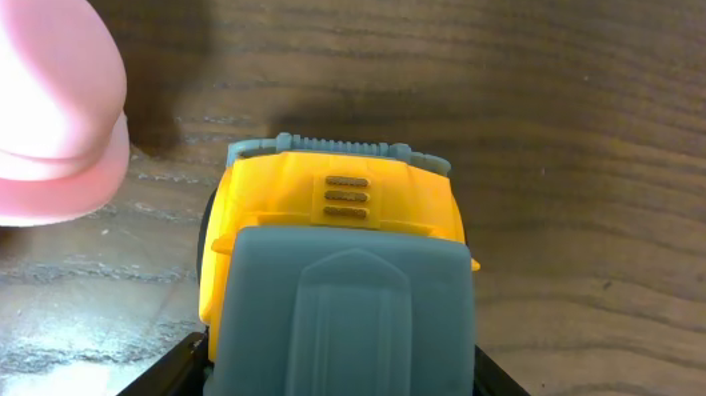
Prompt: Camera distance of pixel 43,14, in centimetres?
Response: Roughly 7.9 cm.

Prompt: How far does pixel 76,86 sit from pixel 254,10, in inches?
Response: Approximately 2.4 in.

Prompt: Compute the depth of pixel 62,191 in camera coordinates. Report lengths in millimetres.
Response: 91 mm.

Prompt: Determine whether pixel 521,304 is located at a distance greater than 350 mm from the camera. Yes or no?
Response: No.

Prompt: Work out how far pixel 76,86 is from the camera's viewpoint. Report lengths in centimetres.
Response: Close to 8.4 cm.

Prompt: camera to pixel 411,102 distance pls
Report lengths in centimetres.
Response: Somewhere near 13.6 cm.

